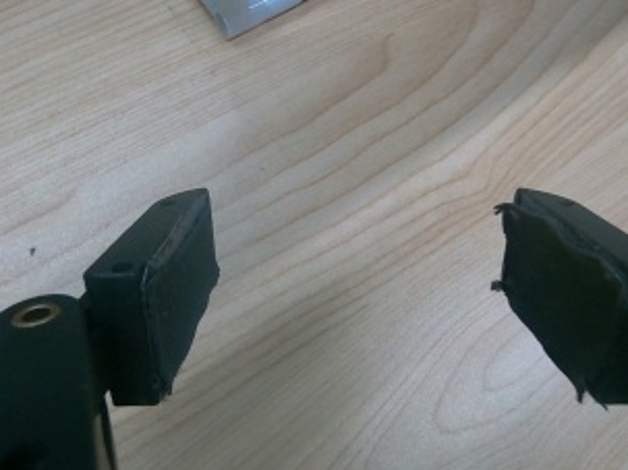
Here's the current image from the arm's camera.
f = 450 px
**Compute the depth of the surface at (162, 342) in camera coordinates. Answer in a sentence.**
Its depth is about 0.079 meters.

**Compute the depth of the surface at (322, 305) in camera coordinates. Answer in a sentence.**
Its depth is about 0.150 meters.

**Compute the depth of the surface at (139, 288) in camera coordinates. Answer in a sentence.**
Its depth is about 0.073 meters.

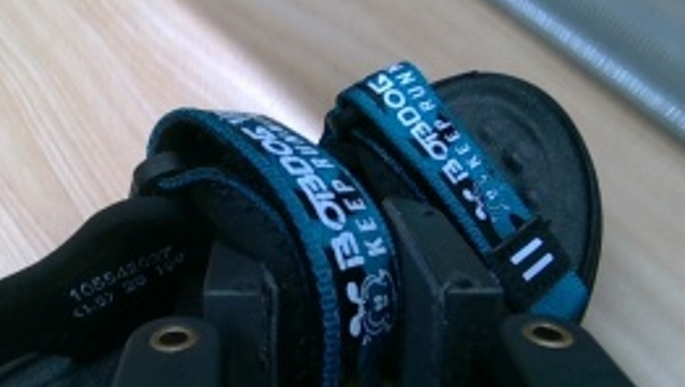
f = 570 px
**Compute the depth of the surface at (636, 278) in camera coordinates. Answer in a sentence.**
Its depth is about 0.190 meters.

**Compute the depth of the surface at (32, 139) in camera coordinates. Answer in a sentence.**
Its depth is about 0.197 meters.

**Compute the depth of the surface at (597, 35) in camera coordinates. Answer in a sentence.**
Its depth is about 0.226 meters.

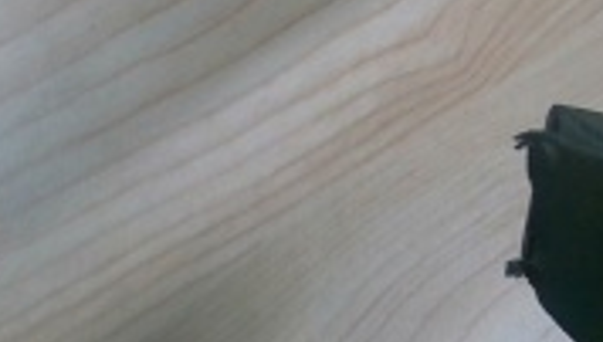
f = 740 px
**Compute the depth of the surface at (113, 330) in camera coordinates. Answer in a sentence.**
Its depth is about 0.141 meters.

**Compute the depth of the surface at (248, 255) in camera coordinates. Answer in a sentence.**
Its depth is about 0.152 meters.

**Compute the depth of the surface at (309, 309) in camera coordinates. Answer in a sentence.**
Its depth is about 0.151 meters.

